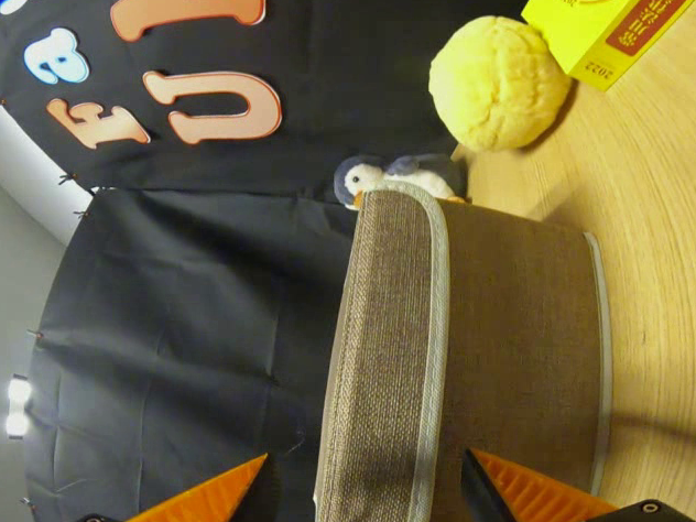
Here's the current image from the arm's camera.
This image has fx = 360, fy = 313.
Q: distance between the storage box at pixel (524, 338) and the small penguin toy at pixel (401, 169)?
around 40.8 centimeters
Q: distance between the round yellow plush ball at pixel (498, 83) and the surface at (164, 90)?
around 70.0 centimeters
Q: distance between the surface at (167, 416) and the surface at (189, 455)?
around 13.7 centimeters
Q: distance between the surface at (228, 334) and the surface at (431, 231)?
around 87.5 centimeters
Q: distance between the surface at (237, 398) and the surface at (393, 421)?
around 84.4 centimeters
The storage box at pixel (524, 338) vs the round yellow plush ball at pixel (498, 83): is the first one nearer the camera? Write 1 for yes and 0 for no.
1
